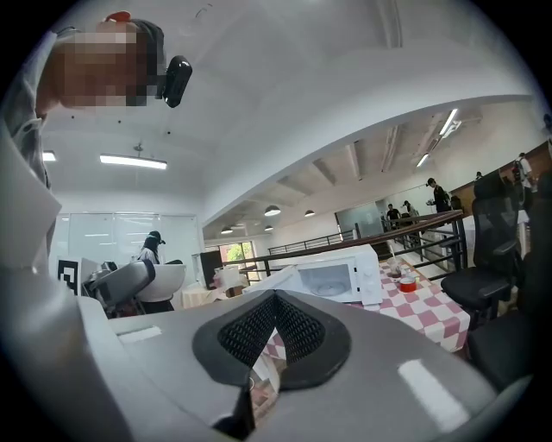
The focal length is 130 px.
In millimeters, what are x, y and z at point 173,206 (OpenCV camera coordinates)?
(-2883, -465, 3119)

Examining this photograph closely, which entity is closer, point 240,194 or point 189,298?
point 189,298

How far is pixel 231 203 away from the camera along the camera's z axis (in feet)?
9.236

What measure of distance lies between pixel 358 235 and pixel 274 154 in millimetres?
5832

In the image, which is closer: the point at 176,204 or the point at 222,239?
the point at 176,204

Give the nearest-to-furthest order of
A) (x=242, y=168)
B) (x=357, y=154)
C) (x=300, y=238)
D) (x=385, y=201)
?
(x=242, y=168) → (x=357, y=154) → (x=385, y=201) → (x=300, y=238)

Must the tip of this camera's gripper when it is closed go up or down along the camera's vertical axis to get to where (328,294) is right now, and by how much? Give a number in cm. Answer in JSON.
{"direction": "down", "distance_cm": 38.7}

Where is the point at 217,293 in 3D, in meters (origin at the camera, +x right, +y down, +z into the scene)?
(-0.797, 0.969, 1.574)

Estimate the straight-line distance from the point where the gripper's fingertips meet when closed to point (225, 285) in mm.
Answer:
1912

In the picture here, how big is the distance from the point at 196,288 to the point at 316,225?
267.73 inches

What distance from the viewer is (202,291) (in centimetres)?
150.7

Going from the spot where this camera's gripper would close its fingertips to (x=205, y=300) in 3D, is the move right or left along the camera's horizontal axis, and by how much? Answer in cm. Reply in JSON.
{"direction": "left", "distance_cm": 89.9}

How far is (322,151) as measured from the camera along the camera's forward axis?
1.637 meters

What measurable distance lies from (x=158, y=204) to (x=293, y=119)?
3818 mm

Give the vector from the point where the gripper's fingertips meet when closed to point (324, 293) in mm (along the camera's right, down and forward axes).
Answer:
(320, 395, 644)

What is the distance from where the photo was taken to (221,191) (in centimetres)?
308.6

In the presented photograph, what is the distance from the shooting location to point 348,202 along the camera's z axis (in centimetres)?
638.0

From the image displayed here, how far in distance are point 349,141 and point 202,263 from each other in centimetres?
265.5

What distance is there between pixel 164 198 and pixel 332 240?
302.66 inches

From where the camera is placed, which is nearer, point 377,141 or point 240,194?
point 240,194

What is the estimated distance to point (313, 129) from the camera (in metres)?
1.626

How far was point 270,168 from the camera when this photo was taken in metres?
2.109

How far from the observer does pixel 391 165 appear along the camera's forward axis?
15.526 feet

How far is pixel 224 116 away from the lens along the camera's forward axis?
2.206 m

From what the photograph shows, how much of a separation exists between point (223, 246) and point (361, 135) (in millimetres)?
6643

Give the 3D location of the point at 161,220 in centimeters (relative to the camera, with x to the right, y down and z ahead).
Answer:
(-301.4, -7.0, 279.5)

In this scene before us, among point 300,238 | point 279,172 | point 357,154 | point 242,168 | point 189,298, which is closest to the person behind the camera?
point 189,298
